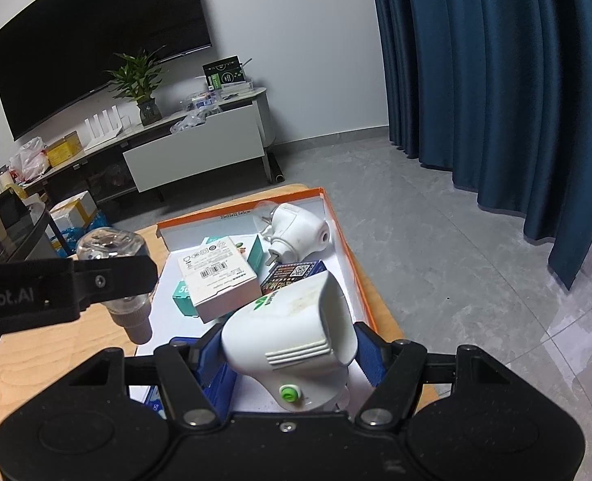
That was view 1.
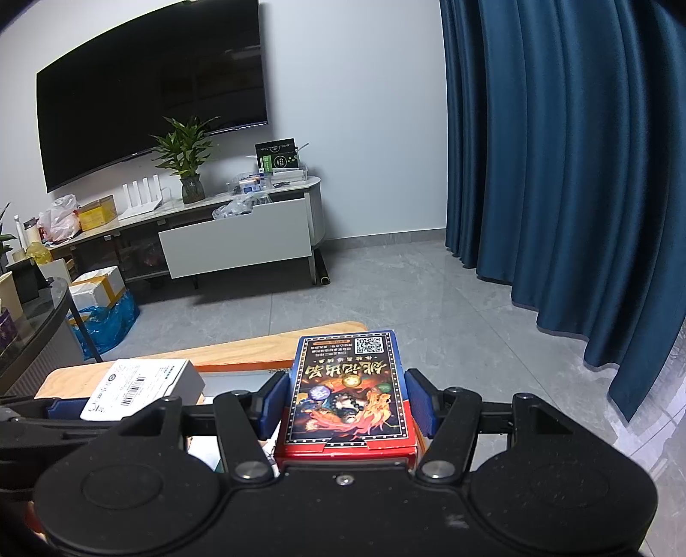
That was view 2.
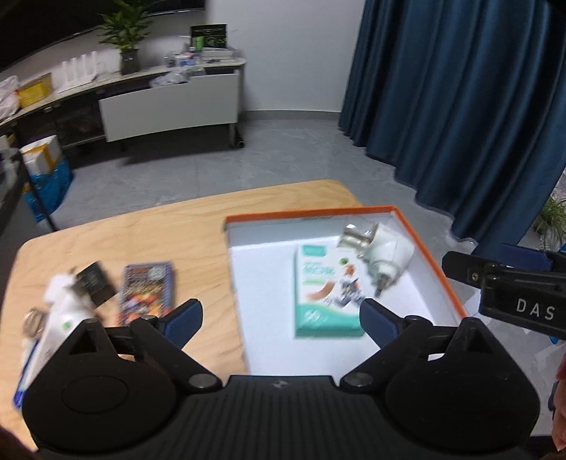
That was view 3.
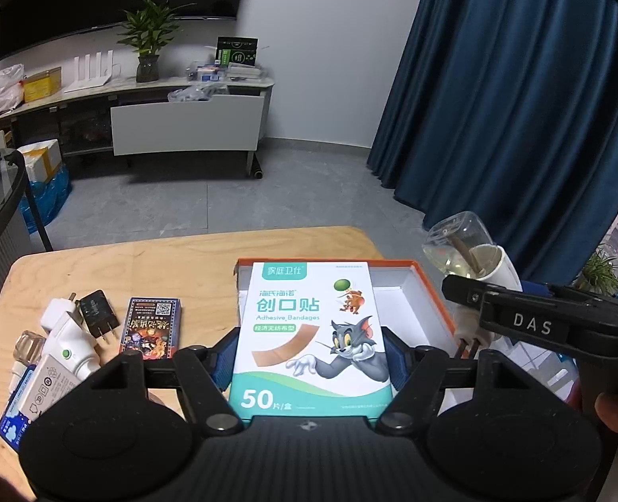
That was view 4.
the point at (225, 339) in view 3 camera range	24.3 centimetres
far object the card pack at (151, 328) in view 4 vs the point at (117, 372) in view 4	the card pack at (151, 328) in view 4
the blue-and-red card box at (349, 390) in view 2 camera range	13.2 centimetres
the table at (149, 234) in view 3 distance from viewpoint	32.6 centimetres
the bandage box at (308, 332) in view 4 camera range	13.3 centimetres
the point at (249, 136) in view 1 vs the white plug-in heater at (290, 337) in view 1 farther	the point at (249, 136) in view 1
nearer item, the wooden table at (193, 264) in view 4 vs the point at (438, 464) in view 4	the point at (438, 464) in view 4
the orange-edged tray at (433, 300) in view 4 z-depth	33.3 centimetres
